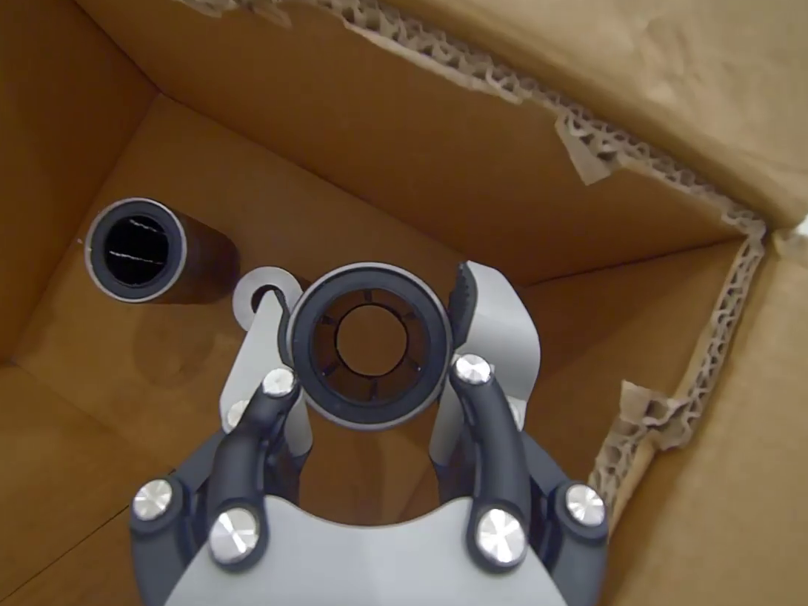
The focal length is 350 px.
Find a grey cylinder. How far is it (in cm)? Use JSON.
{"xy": [147, 251], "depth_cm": 19.0}
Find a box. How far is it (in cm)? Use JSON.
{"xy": [598, 112], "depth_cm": 8.3}
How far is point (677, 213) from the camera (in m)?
0.091
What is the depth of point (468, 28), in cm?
8.2
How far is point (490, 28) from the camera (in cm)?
8.0
